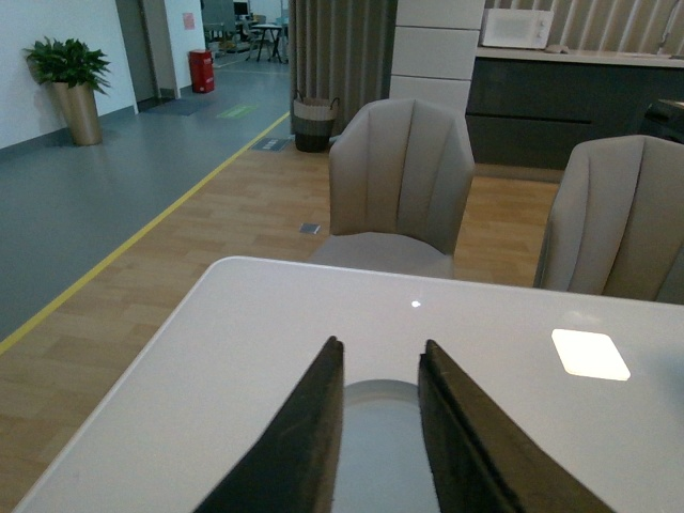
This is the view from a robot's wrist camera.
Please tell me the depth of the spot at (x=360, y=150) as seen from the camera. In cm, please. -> 133.6
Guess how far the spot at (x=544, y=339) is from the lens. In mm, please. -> 654
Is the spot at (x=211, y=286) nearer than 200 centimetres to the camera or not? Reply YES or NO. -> YES.
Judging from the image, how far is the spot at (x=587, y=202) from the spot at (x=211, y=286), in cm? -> 98.7
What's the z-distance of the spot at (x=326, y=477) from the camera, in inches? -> 2.8
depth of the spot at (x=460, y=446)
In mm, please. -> 73
